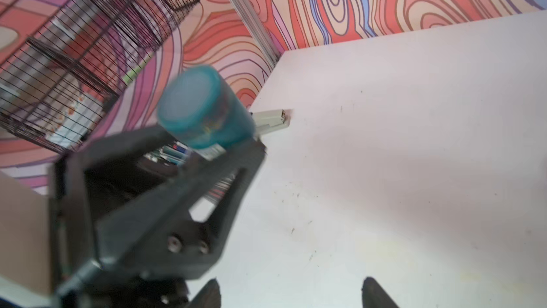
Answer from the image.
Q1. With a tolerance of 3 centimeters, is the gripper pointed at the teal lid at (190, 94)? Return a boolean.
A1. false

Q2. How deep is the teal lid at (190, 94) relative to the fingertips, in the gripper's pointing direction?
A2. 3.3 centimeters

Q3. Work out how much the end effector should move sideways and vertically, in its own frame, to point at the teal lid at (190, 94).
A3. left by 4.4 centimeters; up by 7.1 centimeters

